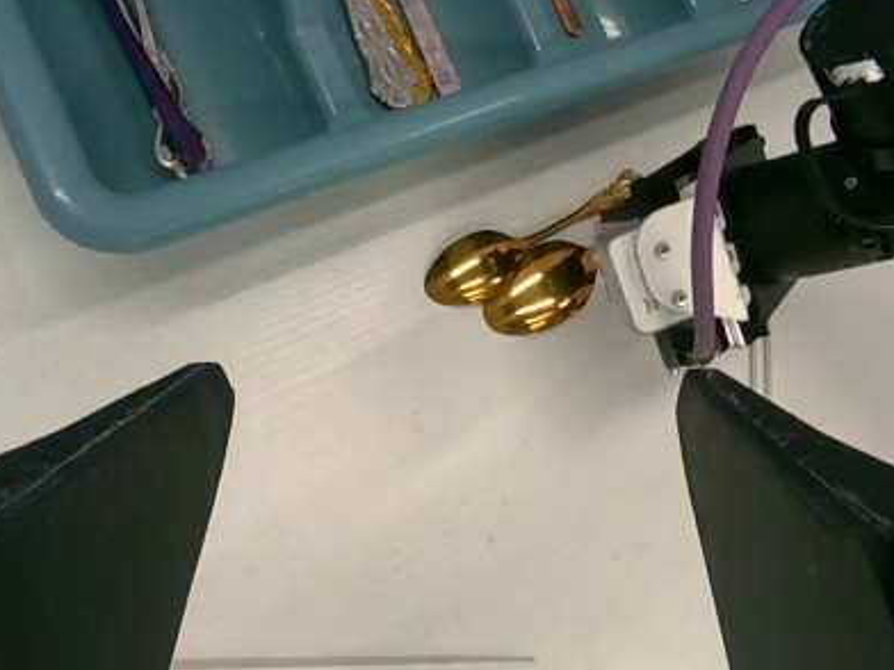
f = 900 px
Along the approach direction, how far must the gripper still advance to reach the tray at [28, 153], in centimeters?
14cm
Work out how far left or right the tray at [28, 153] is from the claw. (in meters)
Left by 0.15m
